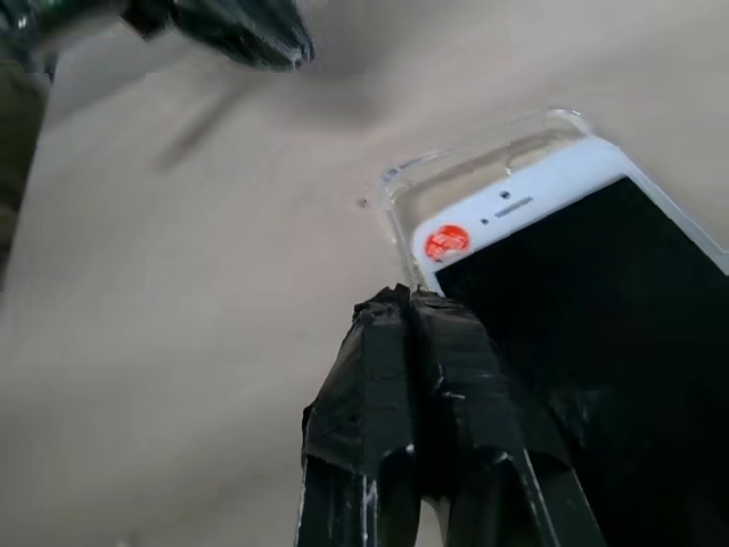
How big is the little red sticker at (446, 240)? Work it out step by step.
True span ≈ 1.2 cm
Opposite edges: (425, 249), (467, 233)
Span in the image = √((467 - 425)² + (249 - 233)²) = 45 px
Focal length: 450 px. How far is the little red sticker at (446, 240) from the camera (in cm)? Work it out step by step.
Distance from the camera = focal length × true span / span in the image = 450 × 1.2 / 45 = 12.0 cm
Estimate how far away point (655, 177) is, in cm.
11.4
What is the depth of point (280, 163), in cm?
15.6
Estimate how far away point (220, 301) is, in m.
0.138
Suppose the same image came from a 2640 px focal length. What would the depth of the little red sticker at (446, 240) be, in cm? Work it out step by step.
Distance from the camera = focal length × true span / span in the image = 2640 × 1.2 / 45 = 70.4 cm
